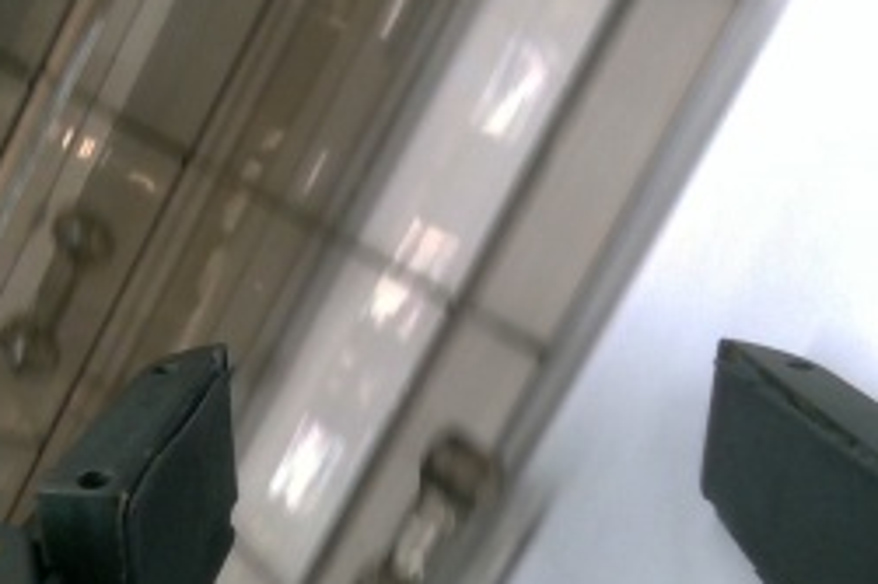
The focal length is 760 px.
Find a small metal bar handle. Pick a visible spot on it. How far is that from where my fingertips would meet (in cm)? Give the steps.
Where the fingertips would meet: at (453, 400), depth ≈ 11.4 cm
Small metal bar handle: at (82, 236), depth ≈ 15.3 cm
Forward = object depth − fingertip depth = 15.3 − 11.4 = 3.9 cm
Right of the fingertips ≈ -7.1 cm
Down from the fingertips ≈ -3.0 cm
Straight-line distance = √(forward² + right² + down²) = √(3.9² + (-7.1)² + (-3.0)²) = 8.6 cm
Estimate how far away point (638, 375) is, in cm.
12.6
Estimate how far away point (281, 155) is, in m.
0.173
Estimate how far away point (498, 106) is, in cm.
16.0
